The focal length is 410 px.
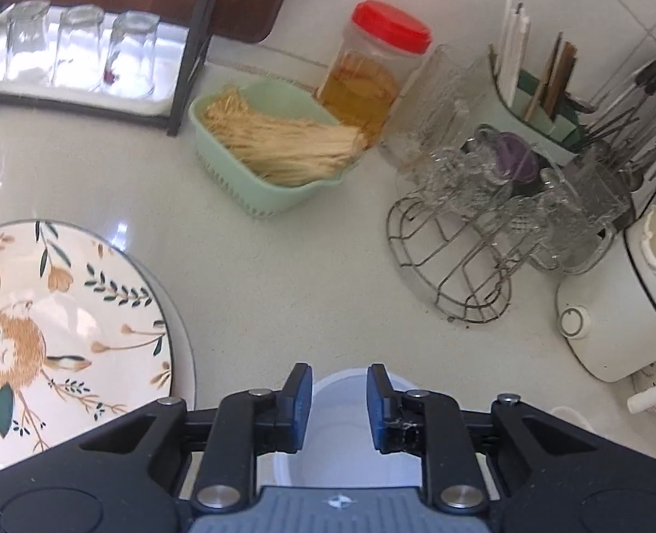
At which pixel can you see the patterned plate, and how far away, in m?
(39,340), 0.203 m

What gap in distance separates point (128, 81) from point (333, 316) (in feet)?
1.045

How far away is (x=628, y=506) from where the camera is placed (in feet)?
0.149

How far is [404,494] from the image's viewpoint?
5.9 cm

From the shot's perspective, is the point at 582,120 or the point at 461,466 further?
the point at 582,120

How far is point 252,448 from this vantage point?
7.6 centimetres

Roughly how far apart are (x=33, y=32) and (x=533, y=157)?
0.559m

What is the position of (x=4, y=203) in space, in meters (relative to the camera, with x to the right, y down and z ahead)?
(-0.268, -0.054, 0.262)

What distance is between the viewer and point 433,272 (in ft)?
1.362

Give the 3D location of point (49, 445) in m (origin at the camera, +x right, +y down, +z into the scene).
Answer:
(-0.156, 0.097, 0.176)

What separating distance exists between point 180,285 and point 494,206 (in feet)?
1.034

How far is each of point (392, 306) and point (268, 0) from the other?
0.329m

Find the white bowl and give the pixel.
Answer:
[340,395]

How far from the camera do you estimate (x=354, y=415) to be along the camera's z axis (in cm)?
28.9

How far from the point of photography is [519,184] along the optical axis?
0.377m

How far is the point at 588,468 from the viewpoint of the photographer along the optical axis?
0.058m

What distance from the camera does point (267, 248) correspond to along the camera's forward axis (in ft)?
1.149

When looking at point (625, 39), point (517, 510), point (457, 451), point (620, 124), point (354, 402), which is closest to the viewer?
point (517, 510)

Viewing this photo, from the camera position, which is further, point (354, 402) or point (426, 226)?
point (426, 226)
